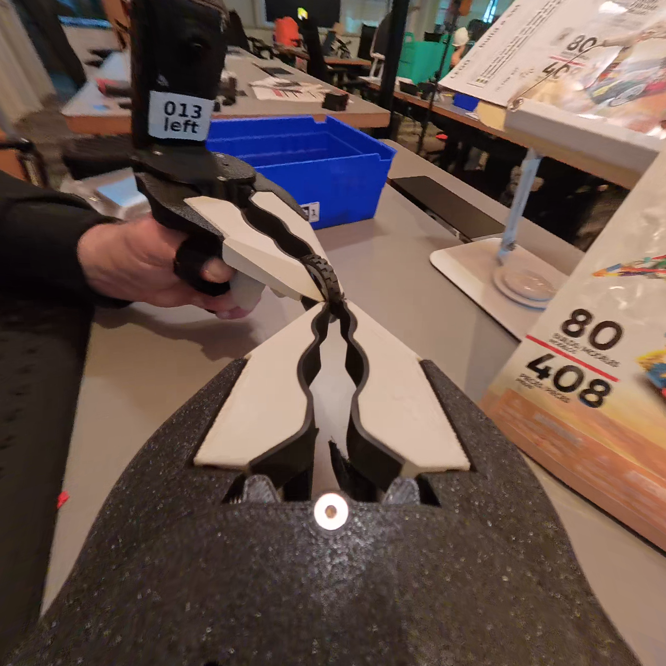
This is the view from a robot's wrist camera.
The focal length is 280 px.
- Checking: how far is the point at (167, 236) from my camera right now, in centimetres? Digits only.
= 18.4
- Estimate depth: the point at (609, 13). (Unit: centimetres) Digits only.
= 26.2
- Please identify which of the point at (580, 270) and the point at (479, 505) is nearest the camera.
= point at (479, 505)
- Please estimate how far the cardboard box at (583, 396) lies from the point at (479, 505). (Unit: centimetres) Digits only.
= 19.8
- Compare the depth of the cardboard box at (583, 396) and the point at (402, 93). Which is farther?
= point at (402, 93)
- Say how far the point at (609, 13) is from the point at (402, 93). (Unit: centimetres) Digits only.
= 244.5
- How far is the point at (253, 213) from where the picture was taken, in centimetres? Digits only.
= 18.5
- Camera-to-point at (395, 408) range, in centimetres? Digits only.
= 7.7
